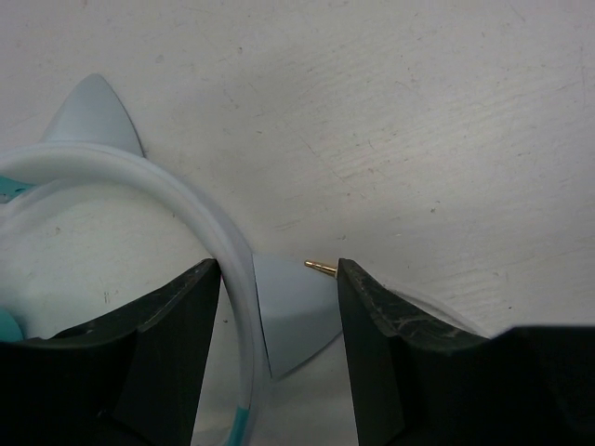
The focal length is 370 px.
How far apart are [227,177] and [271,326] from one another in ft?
0.232

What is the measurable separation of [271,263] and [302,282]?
0.016 meters

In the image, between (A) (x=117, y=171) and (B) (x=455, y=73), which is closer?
(B) (x=455, y=73)

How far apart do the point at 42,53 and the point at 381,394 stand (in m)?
0.226

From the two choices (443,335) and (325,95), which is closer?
(443,335)

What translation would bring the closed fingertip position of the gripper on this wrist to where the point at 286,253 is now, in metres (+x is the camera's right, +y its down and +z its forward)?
(0.004, -0.005, 0.015)

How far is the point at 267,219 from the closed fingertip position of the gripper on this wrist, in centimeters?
2.7

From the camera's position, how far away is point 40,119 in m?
0.192

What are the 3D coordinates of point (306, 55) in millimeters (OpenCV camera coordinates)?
(7, -75, 159)

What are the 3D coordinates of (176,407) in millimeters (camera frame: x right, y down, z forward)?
(-30, 47, 94)

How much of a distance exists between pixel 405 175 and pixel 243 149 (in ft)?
0.239

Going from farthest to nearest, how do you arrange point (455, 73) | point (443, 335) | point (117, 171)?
point (117, 171) → point (455, 73) → point (443, 335)

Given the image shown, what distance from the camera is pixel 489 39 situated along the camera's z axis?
0.143 metres

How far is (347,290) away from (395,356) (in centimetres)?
5.5

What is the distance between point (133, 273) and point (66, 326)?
0.171ft

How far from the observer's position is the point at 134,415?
7.2 cm

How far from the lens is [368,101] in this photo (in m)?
0.154

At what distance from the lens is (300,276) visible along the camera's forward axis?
0.161 metres

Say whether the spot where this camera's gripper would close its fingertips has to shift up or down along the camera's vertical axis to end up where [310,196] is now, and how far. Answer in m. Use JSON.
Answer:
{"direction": "up", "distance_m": 0.030}

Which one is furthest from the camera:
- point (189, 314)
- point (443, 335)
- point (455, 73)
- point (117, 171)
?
point (117, 171)

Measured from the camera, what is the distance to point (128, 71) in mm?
179

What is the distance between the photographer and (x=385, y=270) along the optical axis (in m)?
0.156

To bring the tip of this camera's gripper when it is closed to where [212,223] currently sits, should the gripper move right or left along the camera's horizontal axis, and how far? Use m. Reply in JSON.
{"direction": "left", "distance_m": 0.029}

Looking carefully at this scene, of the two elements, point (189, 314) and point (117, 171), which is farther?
point (117, 171)

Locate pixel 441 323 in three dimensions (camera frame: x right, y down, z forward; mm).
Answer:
(34, 22, 82)

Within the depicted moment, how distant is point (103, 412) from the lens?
0.204ft

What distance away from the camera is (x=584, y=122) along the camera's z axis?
13.7 cm
